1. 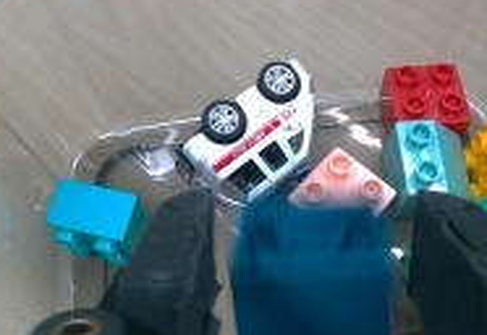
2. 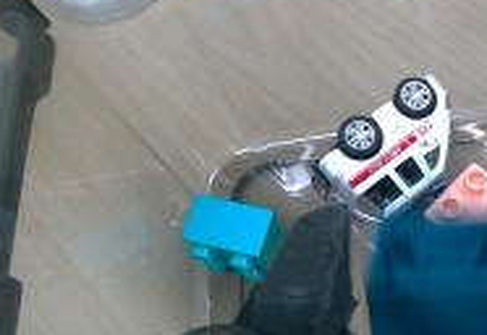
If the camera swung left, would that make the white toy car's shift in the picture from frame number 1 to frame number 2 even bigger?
Yes.
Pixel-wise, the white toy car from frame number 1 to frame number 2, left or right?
Right.
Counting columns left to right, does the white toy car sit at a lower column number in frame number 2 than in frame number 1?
No.
